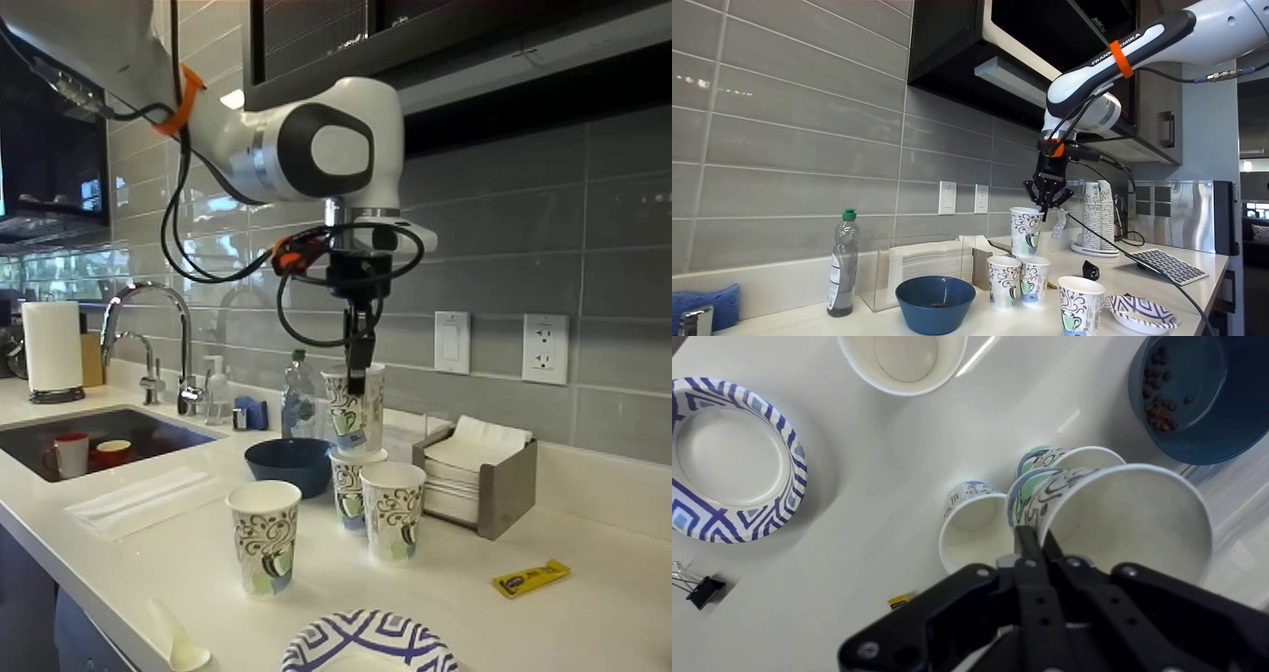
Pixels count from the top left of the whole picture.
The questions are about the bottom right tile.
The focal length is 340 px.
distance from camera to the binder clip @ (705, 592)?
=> Roughly 37 centimetres
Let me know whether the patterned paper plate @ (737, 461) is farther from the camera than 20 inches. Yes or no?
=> No
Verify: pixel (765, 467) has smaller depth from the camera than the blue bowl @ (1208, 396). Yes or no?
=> Yes
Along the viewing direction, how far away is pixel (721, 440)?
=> Roughly 33 centimetres
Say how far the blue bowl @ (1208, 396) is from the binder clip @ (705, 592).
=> Roughly 61 centimetres
